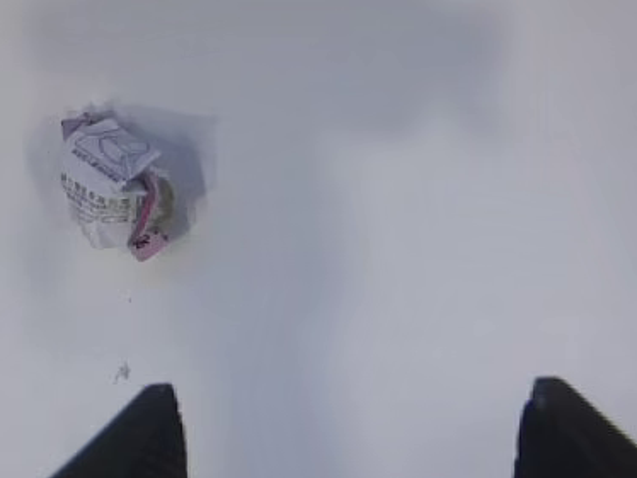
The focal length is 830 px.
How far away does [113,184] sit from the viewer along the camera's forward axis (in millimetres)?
289

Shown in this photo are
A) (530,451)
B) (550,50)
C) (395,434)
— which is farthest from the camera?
(395,434)

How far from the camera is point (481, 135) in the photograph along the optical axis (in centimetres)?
30.2

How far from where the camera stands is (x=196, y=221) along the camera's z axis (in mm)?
321

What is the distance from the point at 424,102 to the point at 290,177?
0.057 meters

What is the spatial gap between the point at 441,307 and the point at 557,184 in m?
0.062

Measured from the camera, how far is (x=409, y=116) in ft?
1.000

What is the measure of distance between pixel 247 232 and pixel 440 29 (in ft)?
0.340

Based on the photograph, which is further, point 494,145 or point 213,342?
point 213,342

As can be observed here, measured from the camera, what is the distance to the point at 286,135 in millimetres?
312

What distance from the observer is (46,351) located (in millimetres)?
337

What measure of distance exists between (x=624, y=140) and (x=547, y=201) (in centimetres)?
3.4

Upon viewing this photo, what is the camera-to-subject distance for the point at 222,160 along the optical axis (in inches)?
12.48

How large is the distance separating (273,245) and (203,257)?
2.8cm

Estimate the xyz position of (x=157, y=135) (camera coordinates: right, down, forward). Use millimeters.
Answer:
(-61, -39, 319)

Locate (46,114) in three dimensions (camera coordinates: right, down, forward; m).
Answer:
(-0.103, -0.047, 0.324)

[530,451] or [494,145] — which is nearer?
[530,451]

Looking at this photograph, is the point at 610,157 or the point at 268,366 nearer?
the point at 610,157

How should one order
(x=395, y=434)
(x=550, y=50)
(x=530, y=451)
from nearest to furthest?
1. (x=530, y=451)
2. (x=550, y=50)
3. (x=395, y=434)

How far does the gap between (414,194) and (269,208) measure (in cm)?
5.5

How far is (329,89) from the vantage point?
30.8 centimetres

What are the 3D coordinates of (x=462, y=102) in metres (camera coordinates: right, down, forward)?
(0.052, -0.050, 0.301)

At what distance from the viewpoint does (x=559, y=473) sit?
0.097 meters
